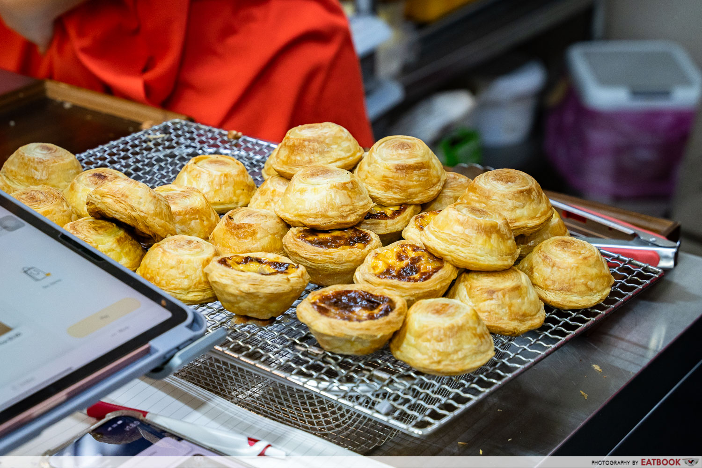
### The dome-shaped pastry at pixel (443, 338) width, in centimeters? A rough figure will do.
7 cm

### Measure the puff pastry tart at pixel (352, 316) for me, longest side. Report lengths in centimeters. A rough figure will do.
7 cm

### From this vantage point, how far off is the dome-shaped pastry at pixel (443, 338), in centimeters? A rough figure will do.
67 cm

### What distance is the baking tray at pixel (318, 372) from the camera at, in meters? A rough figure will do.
0.67 m

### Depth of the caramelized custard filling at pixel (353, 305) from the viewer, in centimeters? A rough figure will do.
69 cm

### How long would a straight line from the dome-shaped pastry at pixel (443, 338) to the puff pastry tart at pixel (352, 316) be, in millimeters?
66 mm

